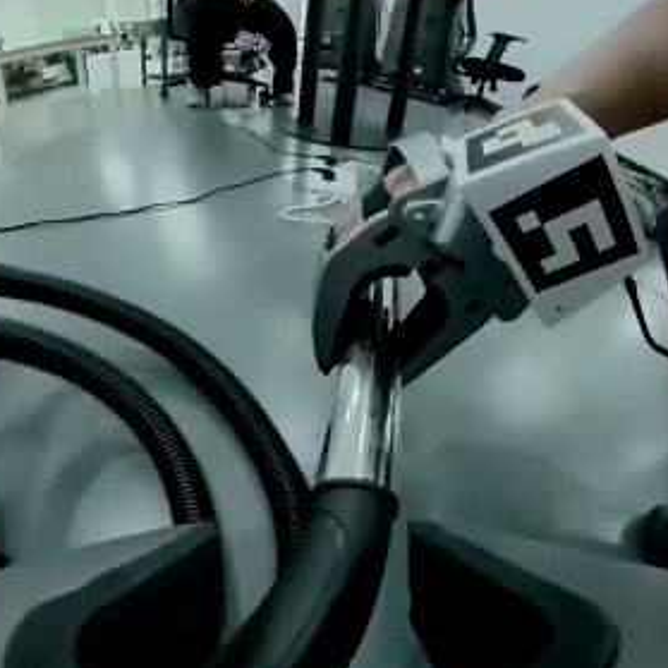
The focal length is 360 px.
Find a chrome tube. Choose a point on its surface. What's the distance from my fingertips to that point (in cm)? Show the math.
Where the fingertips would meet: at (336, 517), depth ≈ 11.0 cm
Chrome tube: at (362, 432), depth ≈ 18.9 cm
Forward = object depth - fingertip depth = 18.9 - 11.0 = 7.9 cm
Right of the fingertips ≈ 1.9 cm
Down from the fingertips ≈ -1.0 cm
Total distance = √(forward² + right² + down²) = √(7.9² + 1.9² + (-1.0)²) = 8.2 cm
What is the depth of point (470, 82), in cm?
248.8
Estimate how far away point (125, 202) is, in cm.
77.5
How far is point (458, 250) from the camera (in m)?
0.197
